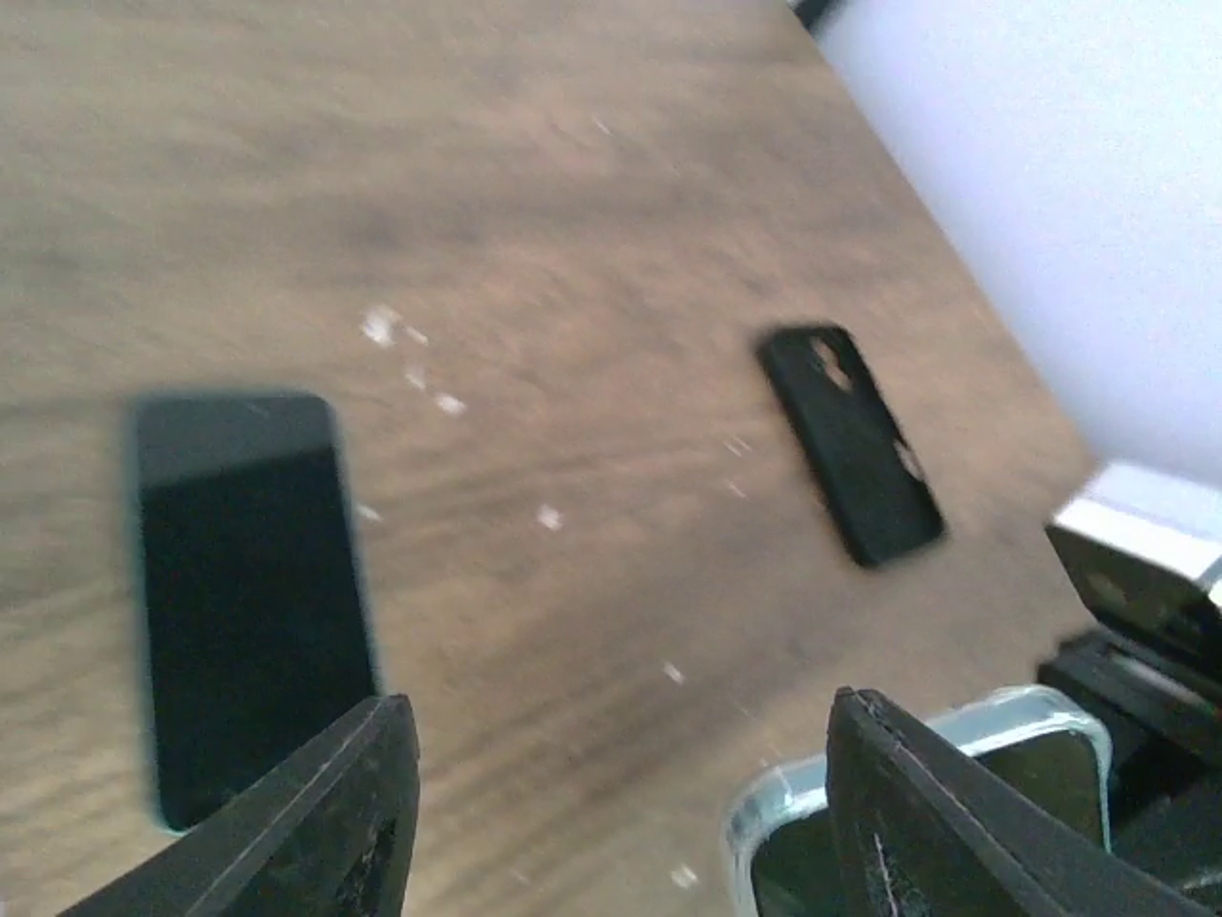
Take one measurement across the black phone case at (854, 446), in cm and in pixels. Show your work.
Physical size ≈ 14.9 cm
Endpoints: (799, 328), (904, 554)
Apparent size = √((904 − 799)² + (554 − 328)²) = 249 px
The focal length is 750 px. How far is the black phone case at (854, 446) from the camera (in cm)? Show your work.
Depth = focal length × physical size / apparent size = 750 × 14.9 / 249 = 44.9 cm
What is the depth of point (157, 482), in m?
0.252
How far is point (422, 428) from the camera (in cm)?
31.8
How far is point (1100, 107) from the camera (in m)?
0.568
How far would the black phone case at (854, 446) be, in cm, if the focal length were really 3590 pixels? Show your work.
Depth = focal length × physical size / apparent size = 3590 × 14.9 / 249 = 214.8 cm
